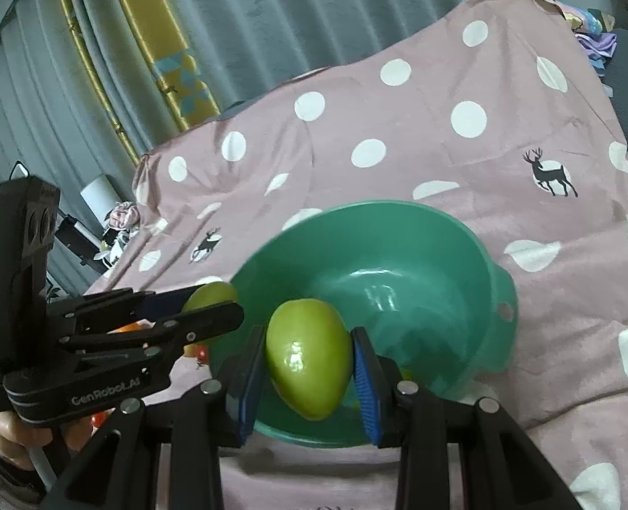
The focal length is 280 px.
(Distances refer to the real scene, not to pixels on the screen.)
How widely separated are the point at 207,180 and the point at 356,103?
405mm

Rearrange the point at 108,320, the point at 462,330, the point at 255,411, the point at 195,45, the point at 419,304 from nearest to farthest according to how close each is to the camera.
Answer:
the point at 255,411
the point at 108,320
the point at 462,330
the point at 419,304
the point at 195,45

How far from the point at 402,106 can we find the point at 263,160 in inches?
12.76

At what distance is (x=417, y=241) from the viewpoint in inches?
9.05

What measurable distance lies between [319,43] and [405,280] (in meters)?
0.94

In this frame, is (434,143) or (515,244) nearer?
(515,244)

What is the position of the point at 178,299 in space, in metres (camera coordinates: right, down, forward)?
(-0.092, 0.030, 0.171)

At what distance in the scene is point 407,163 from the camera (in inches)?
16.93

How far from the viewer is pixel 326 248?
0.896ft

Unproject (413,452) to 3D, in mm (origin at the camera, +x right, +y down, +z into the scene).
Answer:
(24, 46, 50)

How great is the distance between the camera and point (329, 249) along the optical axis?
0.897 ft

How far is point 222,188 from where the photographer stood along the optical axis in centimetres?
65.2

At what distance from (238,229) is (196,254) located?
0.309 ft

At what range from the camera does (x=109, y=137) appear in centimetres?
100.7

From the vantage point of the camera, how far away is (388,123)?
0.47m

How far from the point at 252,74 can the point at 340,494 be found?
112.5 cm

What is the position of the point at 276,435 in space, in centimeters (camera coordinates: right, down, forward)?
(-1.8, 8.9, 11.5)

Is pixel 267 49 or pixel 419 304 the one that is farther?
pixel 267 49

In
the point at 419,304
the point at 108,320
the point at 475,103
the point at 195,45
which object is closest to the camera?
the point at 108,320

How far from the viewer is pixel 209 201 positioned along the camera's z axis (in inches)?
26.25

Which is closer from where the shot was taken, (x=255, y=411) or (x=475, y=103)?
(x=255, y=411)

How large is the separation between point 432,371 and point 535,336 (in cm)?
9.4

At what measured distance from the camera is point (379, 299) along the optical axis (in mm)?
252
